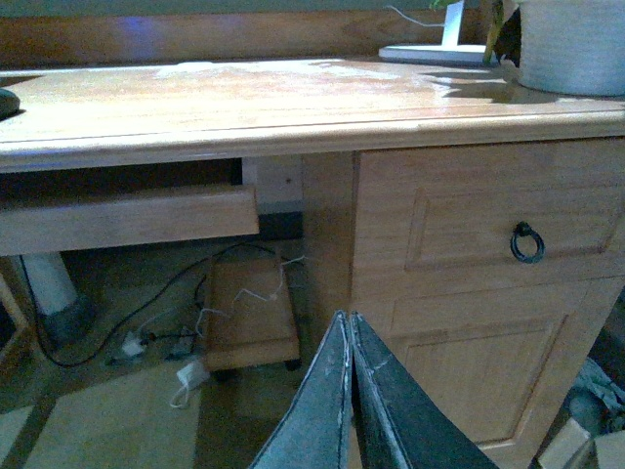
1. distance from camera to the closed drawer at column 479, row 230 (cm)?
43.2 cm
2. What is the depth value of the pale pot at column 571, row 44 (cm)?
41.8 cm
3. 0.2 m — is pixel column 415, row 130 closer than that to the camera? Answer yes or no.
No
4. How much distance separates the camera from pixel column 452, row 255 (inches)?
17.7 in
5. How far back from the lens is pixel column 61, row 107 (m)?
0.434 m
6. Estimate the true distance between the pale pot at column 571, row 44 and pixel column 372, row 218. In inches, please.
11.4 in
